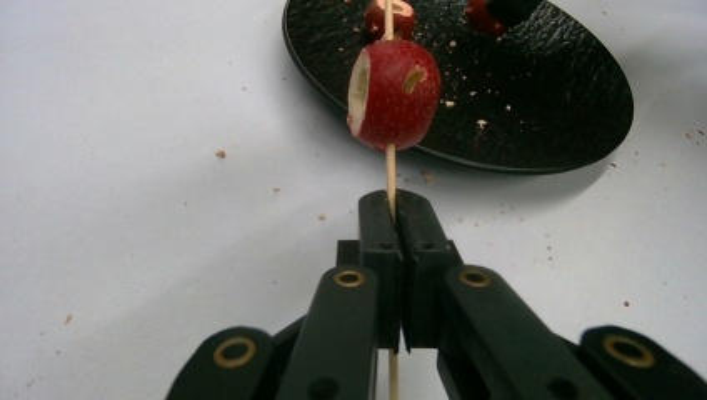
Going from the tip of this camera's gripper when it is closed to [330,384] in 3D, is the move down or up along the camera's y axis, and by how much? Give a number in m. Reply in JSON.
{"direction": "down", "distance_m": 0.017}

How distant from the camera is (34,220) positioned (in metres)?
0.135

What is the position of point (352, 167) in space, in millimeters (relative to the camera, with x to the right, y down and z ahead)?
(-1, -16, 173)

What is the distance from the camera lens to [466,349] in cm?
6.0

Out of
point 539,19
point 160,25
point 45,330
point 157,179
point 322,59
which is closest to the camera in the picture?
point 45,330

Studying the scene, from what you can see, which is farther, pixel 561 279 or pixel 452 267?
pixel 561 279

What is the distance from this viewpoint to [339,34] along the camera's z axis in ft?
0.698

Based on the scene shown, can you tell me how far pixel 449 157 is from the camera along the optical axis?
15.4 cm

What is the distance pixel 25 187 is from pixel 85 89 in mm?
60

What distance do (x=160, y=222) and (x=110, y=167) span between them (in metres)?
0.037

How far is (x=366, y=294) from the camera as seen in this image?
0.217ft

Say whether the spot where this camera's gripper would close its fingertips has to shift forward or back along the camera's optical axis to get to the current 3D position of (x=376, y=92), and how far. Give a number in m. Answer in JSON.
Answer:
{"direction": "back", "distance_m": 0.029}

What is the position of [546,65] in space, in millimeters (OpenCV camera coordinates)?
(125, -87, 233)

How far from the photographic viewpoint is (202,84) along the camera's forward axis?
19.1 cm

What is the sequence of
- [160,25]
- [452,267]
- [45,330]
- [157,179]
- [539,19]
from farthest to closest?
[539,19] > [160,25] > [157,179] > [45,330] > [452,267]

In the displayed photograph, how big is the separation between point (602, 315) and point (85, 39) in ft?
0.950

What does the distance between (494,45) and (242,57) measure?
0.163 meters

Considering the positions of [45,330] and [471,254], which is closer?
[45,330]

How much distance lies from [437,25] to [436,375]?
0.218 m

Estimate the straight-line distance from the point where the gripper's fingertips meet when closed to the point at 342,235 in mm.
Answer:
41

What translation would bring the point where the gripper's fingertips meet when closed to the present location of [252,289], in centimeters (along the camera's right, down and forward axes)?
(-4.7, 2.5, 1.9)

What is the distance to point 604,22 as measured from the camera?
313 mm

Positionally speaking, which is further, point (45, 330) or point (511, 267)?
point (511, 267)

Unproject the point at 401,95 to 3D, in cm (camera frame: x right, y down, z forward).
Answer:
(1.1, -2.4, 8.2)

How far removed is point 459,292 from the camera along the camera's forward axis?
6.5 cm

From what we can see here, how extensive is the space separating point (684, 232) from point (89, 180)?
28.0 cm

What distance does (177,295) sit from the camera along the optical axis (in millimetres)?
127
